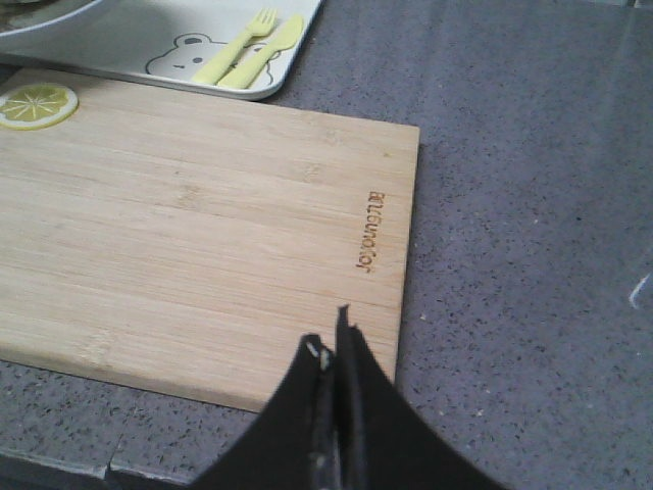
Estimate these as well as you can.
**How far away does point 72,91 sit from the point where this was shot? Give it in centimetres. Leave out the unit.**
39.4

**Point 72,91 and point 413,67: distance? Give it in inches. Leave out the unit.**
12.1

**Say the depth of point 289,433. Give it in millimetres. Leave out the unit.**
74

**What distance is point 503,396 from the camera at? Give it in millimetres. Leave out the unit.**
259

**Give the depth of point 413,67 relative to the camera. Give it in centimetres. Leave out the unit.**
49.9

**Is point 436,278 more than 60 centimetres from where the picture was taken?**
Nope

